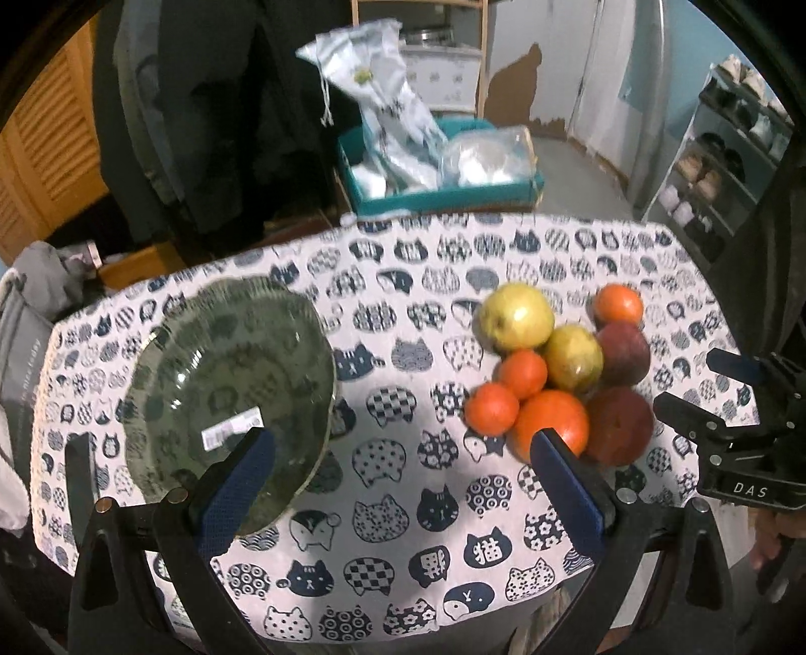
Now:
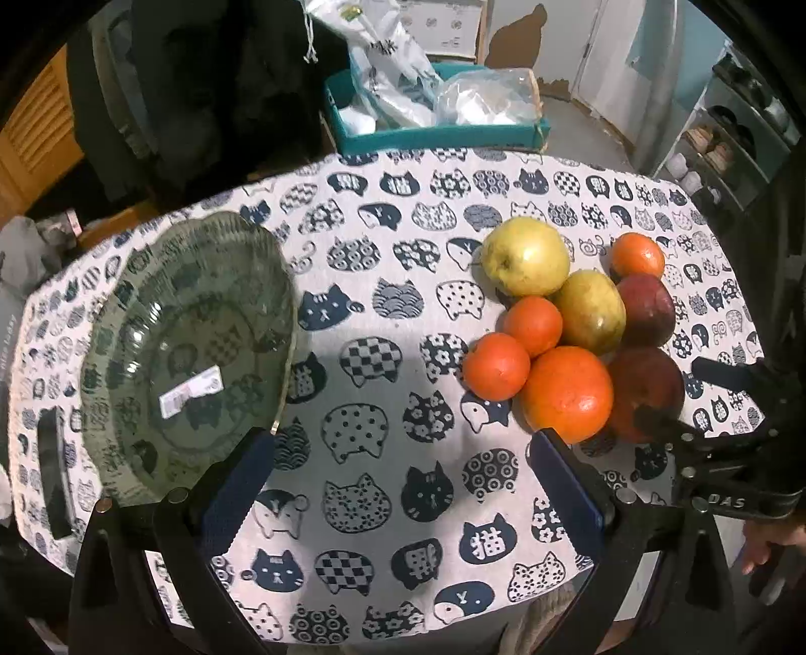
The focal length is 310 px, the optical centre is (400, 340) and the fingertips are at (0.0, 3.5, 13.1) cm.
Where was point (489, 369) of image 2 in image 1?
[486, 411]
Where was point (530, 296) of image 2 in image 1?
[520, 349]
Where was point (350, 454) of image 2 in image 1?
[375, 479]
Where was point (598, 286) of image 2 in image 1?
[577, 338]
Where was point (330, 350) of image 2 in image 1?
[358, 397]
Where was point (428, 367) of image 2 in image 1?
[437, 410]
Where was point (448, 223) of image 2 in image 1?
[452, 286]
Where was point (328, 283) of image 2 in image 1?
[354, 342]
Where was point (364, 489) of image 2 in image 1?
[387, 507]
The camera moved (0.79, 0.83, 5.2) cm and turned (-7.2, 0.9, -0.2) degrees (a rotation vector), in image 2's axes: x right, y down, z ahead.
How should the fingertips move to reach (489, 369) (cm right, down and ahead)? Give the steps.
In image 1: (486, 411)
Lens distortion: too large to triangulate
Estimated depth ≈ 18.3 cm
Right of the camera ≈ 5.4 cm
Down from the camera ≈ 1.8 cm
From the fingertips = (right, down, depth) - fingertips = (5.4, 1.8, 18.3) - (0.0, 3.5, 13.1) = (5.4, -1.7, 5.2) cm
If I closed now, would that point be between the fingertips? no
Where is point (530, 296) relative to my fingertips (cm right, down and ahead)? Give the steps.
In image 1: (520, 349)
Lens distortion: too large to triangulate
Estimated depth ≈ 21.0 cm
Right of the camera ≈ 9.4 cm
Down from the camera ≈ -3.2 cm
From the fingertips = (right, down, depth) - fingertips = (9.4, -3.2, 21.0) - (0.0, 3.5, 13.1) = (9.4, -6.7, 7.9) cm
If I closed now, would that point be between the fingertips? no
